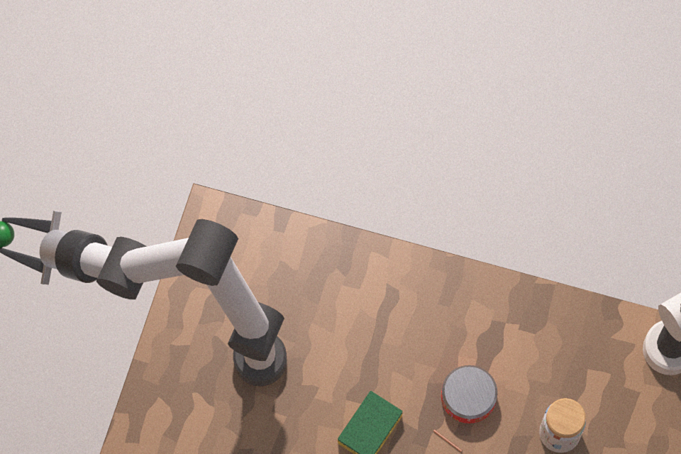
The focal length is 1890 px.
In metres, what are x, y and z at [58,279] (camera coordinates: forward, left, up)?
(3.882, 0.578, -0.107)

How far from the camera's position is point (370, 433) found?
2867 mm

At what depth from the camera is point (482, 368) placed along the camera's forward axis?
9.504ft

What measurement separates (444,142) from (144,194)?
2.094ft

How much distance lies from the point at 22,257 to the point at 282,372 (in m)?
0.44

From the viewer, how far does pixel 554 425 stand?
279.7 centimetres

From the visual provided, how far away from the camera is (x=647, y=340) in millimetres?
2910

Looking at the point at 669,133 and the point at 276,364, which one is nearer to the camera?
the point at 276,364

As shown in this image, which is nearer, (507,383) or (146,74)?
(507,383)

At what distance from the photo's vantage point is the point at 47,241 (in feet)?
9.02

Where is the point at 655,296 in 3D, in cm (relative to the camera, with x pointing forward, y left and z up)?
(386.4, -64.2, -14.1)

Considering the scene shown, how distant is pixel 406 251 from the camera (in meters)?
3.00

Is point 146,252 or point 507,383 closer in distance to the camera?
point 146,252

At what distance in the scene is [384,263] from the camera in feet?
9.82

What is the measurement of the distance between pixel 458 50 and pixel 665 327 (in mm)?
1361

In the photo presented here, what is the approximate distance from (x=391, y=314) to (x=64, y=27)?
1430mm

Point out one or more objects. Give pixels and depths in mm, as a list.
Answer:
- can (469, 394): 2879 mm
- jar (562, 425): 2797 mm

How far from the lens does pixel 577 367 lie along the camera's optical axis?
2930 mm
